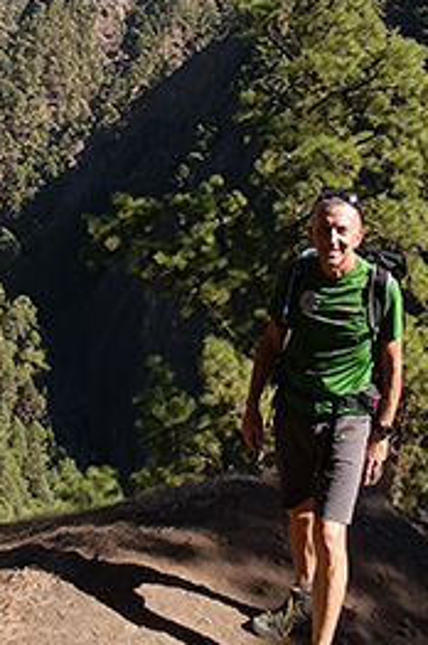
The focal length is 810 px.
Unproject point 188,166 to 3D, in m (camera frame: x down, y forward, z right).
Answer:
(-14.27, 72.34, -2.35)

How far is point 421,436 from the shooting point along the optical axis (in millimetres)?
10170

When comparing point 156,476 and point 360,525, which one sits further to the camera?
point 156,476

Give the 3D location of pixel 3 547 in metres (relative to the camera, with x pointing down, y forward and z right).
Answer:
(1.58, 5.94, -1.51)

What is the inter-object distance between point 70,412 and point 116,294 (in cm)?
1208

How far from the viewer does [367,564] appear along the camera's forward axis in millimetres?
4990

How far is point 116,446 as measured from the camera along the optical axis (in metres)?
67.1

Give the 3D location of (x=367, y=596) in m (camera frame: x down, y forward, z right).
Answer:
(1.41, 4.59, 0.79)

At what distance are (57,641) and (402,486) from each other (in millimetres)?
7327

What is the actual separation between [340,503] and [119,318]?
241ft

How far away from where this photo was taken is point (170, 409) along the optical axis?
10798 millimetres

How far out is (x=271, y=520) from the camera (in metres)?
5.48

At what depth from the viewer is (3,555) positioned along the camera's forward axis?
17.1 feet

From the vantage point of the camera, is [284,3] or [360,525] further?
[284,3]

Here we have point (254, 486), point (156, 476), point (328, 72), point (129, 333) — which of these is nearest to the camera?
point (254, 486)

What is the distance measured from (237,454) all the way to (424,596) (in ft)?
20.5

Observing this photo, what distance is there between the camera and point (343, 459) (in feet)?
10.5

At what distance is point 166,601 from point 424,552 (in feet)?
7.15

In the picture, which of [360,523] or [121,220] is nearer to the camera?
[360,523]

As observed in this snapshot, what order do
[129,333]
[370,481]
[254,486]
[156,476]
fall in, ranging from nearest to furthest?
[370,481], [254,486], [156,476], [129,333]

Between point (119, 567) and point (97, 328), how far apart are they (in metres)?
76.7

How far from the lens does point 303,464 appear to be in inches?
134

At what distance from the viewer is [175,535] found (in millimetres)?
5003
